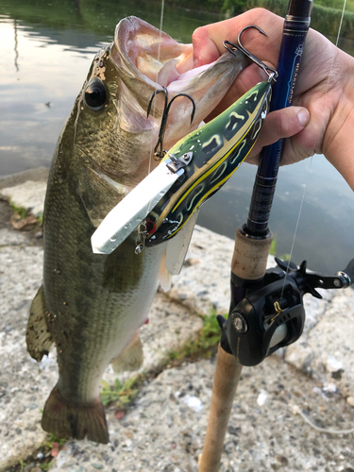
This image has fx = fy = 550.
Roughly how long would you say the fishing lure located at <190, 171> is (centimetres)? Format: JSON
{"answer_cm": 12.7}
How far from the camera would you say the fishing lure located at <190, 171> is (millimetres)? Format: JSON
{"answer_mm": 279}
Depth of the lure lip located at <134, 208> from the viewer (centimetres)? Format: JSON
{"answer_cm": 26.9}
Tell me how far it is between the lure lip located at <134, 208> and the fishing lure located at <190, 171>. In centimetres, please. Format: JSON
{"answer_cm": 3.5}
